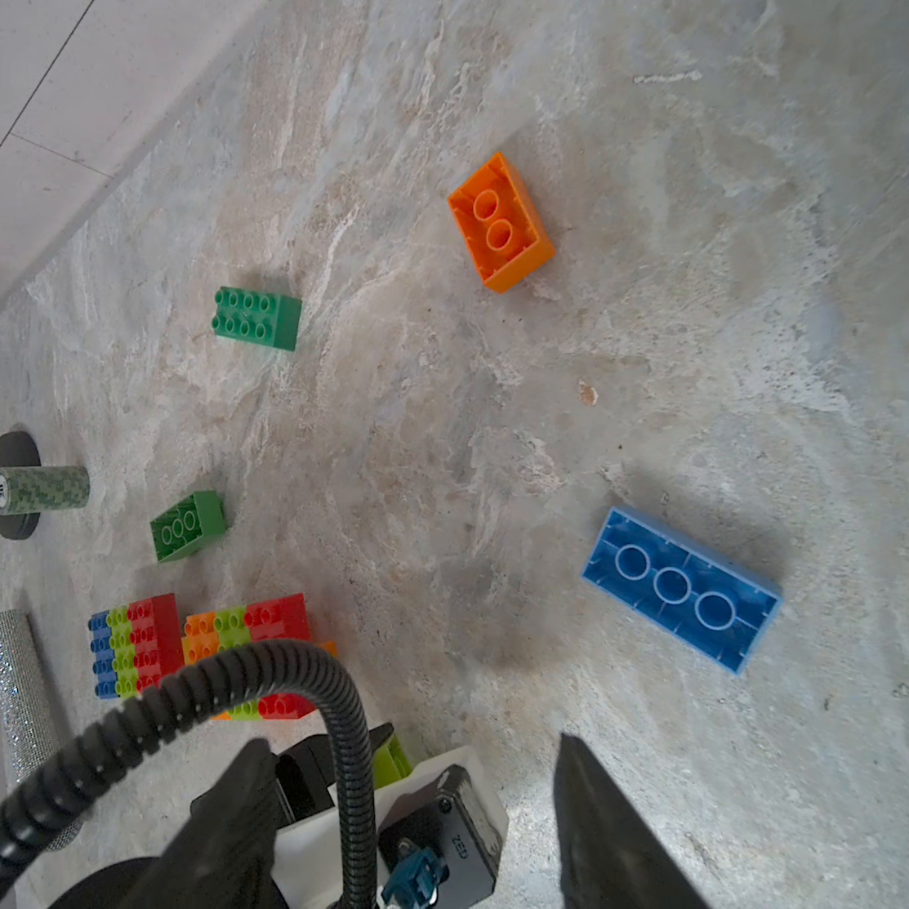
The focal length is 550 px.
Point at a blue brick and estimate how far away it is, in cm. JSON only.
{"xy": [710, 600], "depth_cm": 20.7}
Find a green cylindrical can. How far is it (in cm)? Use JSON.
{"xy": [30, 488], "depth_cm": 50.8}
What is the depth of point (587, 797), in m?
0.077
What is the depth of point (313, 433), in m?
0.369
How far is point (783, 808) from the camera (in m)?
0.211
